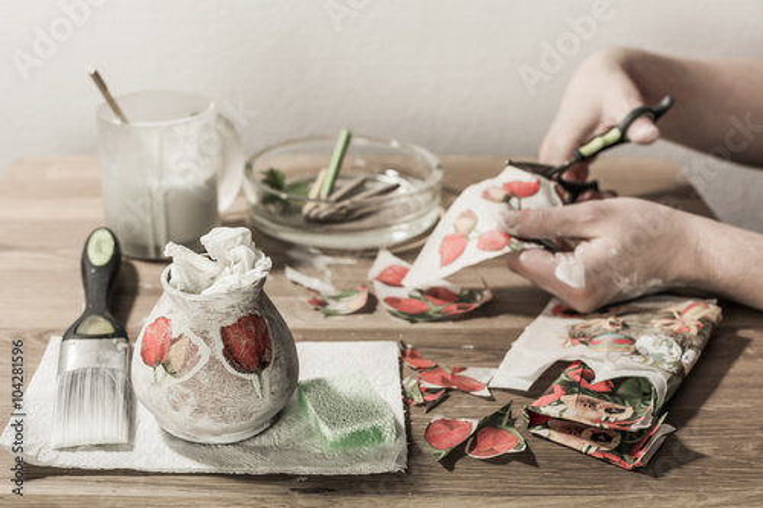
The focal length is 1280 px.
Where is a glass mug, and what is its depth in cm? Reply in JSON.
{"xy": [167, 170], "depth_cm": 102.1}
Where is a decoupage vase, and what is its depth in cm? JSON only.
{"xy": [214, 363], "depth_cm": 78.3}
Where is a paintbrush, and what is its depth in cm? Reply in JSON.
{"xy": [95, 359], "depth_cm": 86.8}
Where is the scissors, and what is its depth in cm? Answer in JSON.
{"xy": [594, 150], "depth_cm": 106.8}
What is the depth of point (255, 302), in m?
0.800
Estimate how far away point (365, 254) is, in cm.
106.9
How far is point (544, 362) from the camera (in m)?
0.906
